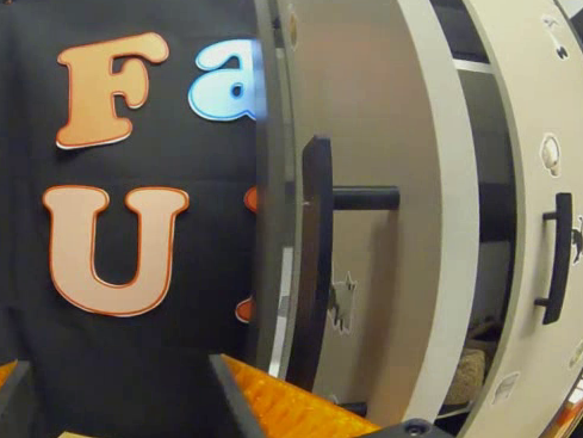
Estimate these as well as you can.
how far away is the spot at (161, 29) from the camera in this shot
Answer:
81.3 centimeters.
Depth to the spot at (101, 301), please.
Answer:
75.5 centimeters.
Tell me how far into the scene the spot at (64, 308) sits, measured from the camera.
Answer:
73.9 centimeters.
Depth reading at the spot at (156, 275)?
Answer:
77.9 centimeters.
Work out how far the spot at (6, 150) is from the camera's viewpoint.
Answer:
70.5 centimeters.
